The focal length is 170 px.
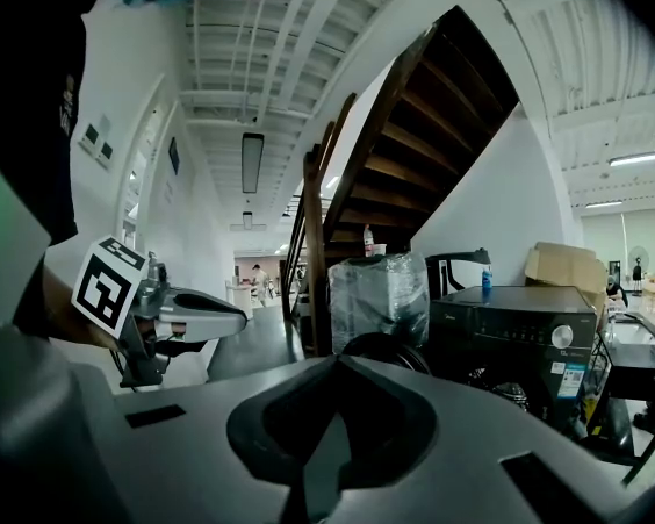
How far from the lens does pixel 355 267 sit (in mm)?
1114

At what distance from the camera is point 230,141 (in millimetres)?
1664

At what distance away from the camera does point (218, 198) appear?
9.879ft

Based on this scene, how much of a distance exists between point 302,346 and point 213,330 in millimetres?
2196

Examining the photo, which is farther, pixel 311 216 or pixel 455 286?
pixel 311 216

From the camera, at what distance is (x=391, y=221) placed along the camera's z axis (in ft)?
6.266

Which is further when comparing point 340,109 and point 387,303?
point 340,109

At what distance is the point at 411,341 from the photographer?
0.973 meters

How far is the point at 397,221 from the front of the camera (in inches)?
76.71

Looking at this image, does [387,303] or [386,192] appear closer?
[387,303]

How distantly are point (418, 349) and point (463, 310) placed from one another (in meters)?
0.637

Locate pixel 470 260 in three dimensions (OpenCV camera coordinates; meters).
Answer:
(1.184, -0.021, 1.198)

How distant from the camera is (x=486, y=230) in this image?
137.4 cm

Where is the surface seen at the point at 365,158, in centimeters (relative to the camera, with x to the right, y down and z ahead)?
(26.6, -75.3, 115.9)

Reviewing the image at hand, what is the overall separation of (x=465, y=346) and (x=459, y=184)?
6.106ft

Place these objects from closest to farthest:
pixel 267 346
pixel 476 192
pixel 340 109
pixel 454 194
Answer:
pixel 340 109, pixel 476 192, pixel 454 194, pixel 267 346

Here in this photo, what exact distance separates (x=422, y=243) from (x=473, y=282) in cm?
100.2

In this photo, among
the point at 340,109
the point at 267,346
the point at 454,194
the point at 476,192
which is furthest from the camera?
the point at 267,346

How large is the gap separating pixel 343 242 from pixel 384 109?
1.293m

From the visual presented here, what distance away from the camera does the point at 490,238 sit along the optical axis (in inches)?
52.61

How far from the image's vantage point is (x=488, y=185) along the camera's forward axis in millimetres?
1300

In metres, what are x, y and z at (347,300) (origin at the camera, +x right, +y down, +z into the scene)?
(0.139, 0.264, 1.179)

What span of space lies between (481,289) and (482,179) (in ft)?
4.614
